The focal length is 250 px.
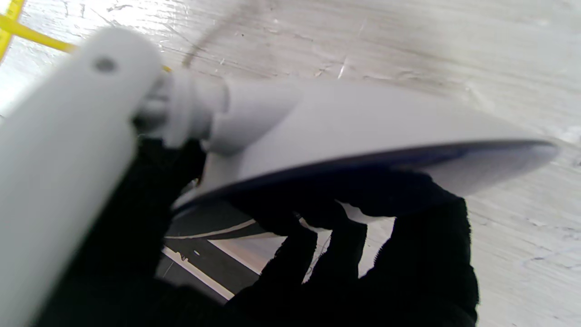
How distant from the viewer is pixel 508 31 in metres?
0.09

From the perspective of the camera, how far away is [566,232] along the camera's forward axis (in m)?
0.13

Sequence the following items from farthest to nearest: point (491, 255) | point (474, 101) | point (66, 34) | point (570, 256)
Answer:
point (66, 34) > point (491, 255) > point (570, 256) > point (474, 101)

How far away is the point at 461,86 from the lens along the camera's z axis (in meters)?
0.11

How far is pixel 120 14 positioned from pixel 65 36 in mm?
100

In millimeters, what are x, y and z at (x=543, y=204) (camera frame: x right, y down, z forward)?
(133, 20, 127)

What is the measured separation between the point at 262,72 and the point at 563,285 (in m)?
0.24

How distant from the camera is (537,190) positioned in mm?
124

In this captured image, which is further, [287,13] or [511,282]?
[511,282]

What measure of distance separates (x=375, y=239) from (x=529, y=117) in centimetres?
14.5

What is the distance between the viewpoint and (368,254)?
0.787 ft

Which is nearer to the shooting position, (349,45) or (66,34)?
(349,45)

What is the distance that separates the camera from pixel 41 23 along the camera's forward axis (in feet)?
0.74

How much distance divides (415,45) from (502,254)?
153mm

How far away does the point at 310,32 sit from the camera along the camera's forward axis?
4.80 inches

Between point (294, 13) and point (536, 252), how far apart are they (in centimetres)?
19.9

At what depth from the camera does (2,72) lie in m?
0.37

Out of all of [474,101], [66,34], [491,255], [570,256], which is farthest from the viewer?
[66,34]

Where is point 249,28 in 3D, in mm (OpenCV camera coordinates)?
(-22, -75, 136)

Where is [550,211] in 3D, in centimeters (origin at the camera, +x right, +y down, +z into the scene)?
(13.8, 2.4, 12.8)

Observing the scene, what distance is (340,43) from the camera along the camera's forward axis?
11.9 cm

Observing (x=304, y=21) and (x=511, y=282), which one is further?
(x=511, y=282)

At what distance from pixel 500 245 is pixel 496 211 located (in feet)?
0.11
